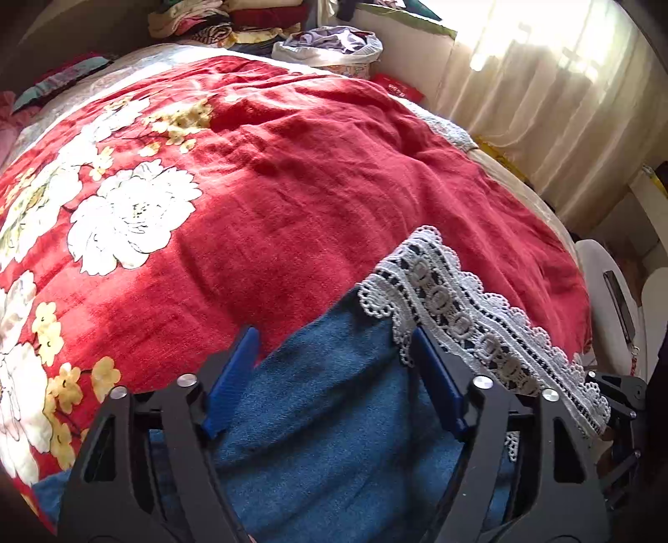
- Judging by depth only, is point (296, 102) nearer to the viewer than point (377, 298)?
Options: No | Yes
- No
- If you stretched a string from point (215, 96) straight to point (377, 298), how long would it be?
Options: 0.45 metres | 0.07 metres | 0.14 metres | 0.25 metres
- 0.25 metres
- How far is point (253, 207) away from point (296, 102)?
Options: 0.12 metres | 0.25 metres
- 0.12 metres
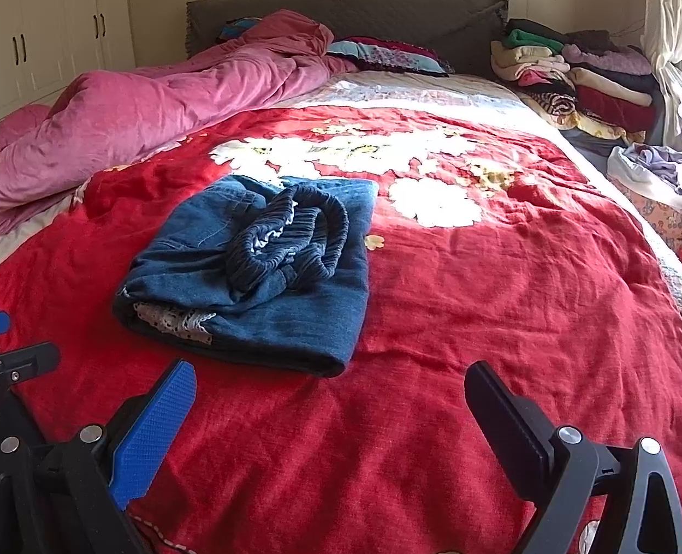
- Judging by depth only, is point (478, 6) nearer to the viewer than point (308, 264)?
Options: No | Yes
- No
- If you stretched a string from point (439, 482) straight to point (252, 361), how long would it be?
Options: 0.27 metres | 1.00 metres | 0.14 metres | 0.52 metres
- 0.14 metres
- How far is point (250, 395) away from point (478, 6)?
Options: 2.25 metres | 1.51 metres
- 2.25 metres
